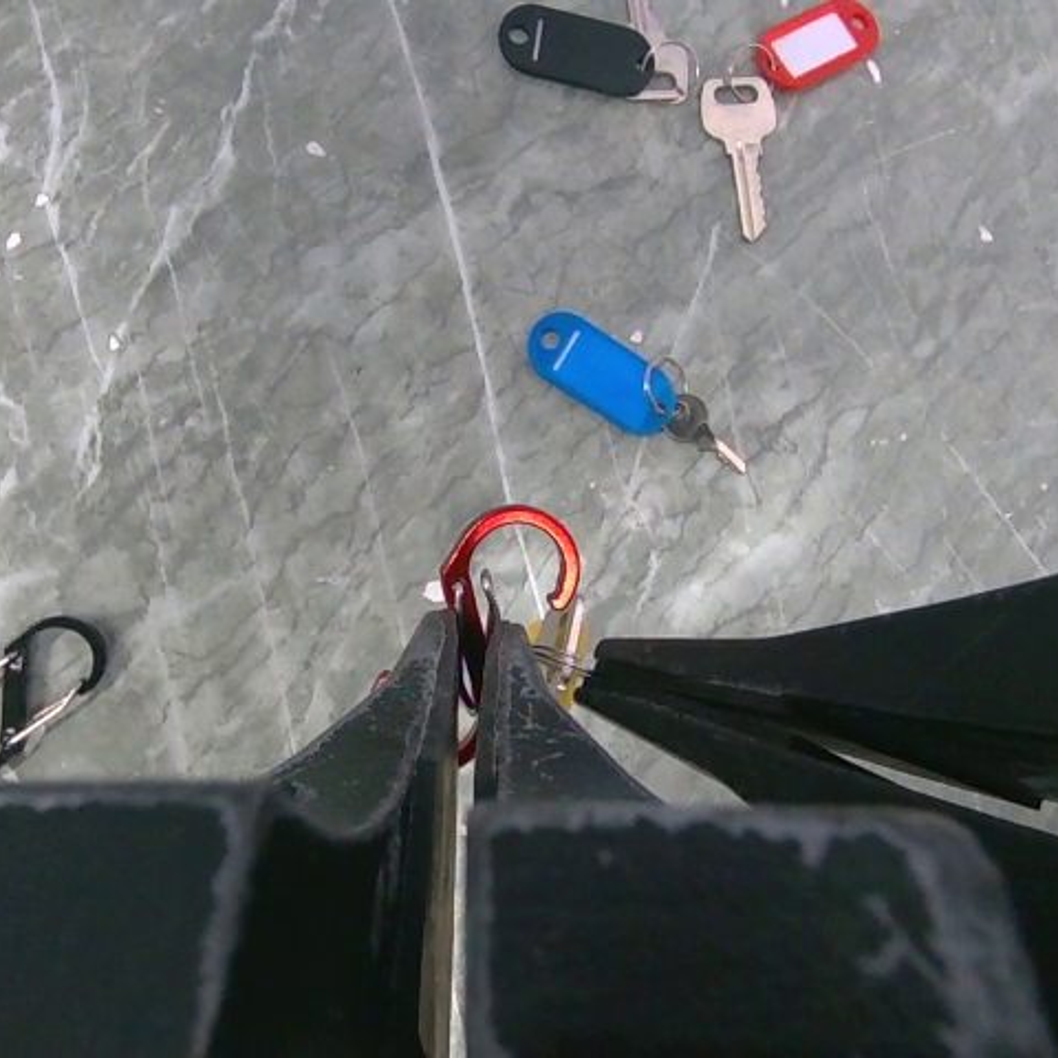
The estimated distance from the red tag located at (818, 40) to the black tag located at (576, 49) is 3 inches.
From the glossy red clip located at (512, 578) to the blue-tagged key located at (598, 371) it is 3 inches.
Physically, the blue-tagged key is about 2 inches in length.
